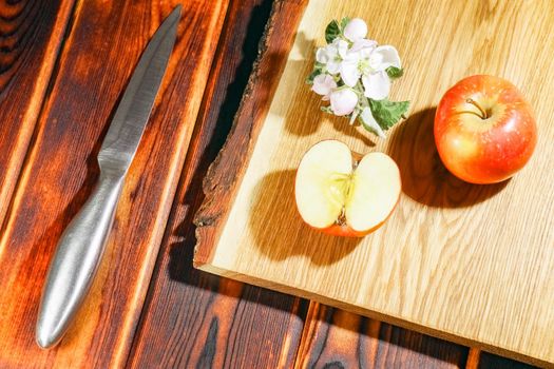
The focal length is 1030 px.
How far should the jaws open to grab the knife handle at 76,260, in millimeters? Close to 29 millimeters.
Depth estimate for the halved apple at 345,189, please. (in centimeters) 66.7 centimeters.
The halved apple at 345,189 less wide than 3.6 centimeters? Nope
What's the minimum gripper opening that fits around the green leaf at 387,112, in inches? It's about 0.7 inches across.
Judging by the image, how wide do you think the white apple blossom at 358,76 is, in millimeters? 57 millimeters
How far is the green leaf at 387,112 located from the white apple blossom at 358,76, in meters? About 0.032 meters, straight-line.
